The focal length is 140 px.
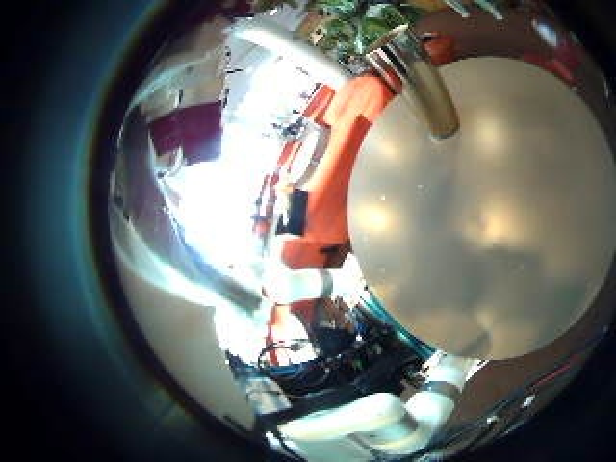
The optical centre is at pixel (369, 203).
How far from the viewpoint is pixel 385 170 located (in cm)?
45.6

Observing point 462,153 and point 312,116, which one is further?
point 312,116

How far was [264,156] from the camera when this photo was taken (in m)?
4.104

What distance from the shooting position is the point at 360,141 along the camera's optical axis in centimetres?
100.8

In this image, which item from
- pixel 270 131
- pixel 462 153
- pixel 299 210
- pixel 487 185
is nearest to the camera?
pixel 487 185

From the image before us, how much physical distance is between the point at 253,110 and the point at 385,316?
608.7 cm

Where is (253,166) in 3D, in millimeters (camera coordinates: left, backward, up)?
(3841, -3834, 1220)

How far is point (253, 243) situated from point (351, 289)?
4.487 metres

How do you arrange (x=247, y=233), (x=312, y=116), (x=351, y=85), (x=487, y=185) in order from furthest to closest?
1. (x=247, y=233)
2. (x=312, y=116)
3. (x=351, y=85)
4. (x=487, y=185)

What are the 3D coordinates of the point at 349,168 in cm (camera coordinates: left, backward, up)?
(15.0, -102.4, 25.6)

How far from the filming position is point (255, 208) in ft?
12.355

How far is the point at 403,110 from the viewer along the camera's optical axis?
0.475m

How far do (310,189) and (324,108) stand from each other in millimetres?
2197

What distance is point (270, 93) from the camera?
11.265ft

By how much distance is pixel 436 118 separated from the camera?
0.279 meters

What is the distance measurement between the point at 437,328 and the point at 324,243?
149.2cm

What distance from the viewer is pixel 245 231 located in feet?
11.104

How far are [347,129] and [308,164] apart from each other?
3.913 feet

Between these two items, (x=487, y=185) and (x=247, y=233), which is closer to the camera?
(x=487, y=185)

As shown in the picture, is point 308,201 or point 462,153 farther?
point 308,201

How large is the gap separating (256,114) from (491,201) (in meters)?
6.048

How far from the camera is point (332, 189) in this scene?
1012 mm

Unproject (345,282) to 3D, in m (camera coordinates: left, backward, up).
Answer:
(0.083, -0.448, -0.266)
